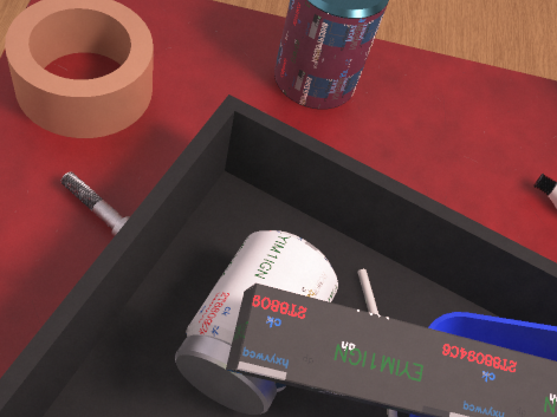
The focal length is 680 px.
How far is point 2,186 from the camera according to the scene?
504 millimetres

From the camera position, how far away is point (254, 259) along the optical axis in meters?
0.428

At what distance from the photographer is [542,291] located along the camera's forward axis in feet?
1.531

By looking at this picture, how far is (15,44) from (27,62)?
2.0 cm

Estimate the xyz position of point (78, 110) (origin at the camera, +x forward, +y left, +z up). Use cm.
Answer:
(51.1, 14.9, 7.3)

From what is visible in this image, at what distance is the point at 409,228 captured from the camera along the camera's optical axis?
485 millimetres

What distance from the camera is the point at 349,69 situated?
1.828 feet

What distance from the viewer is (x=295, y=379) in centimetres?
35.5

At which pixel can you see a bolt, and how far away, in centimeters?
(94, 202), 49.4 centimeters

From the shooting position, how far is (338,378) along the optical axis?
0.360 m

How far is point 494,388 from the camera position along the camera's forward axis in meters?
0.379

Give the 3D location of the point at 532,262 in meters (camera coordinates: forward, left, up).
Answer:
(0.453, -0.168, -0.036)

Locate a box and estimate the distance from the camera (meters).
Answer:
(402,366), 0.370 meters
